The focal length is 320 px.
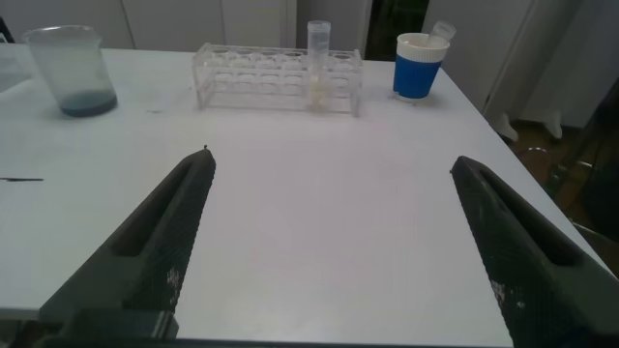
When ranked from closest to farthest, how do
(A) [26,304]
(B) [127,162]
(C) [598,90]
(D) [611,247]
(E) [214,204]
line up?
1. (A) [26,304]
2. (E) [214,204]
3. (B) [127,162]
4. (D) [611,247]
5. (C) [598,90]

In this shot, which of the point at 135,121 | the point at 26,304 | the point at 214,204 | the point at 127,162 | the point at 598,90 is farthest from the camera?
the point at 598,90

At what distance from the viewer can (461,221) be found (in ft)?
1.010

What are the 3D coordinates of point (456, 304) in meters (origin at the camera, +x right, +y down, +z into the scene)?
(0.116, 0.098, 0.240)

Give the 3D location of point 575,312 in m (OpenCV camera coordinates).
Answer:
(0.055, 0.028, 0.064)

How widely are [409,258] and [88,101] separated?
1.488 ft

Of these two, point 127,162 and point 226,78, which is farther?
point 226,78

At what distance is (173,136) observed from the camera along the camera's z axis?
0.408 m

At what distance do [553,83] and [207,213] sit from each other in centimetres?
204.6

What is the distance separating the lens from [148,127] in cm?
42.2

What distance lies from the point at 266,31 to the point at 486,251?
114.9cm

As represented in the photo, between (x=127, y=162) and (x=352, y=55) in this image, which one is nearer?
(x=127, y=162)

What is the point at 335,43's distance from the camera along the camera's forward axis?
4.035ft

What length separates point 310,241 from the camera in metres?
0.283

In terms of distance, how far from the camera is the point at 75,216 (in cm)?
29.6

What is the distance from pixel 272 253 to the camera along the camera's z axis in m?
0.270

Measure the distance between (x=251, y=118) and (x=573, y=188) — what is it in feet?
5.321

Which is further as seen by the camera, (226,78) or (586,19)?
(586,19)

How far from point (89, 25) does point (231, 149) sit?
1304mm

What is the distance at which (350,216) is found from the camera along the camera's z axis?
0.308m

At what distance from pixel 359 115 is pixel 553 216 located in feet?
0.875

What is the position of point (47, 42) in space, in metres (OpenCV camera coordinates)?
(-0.320, -0.167, 0.384)

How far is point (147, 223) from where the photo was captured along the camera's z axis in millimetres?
88
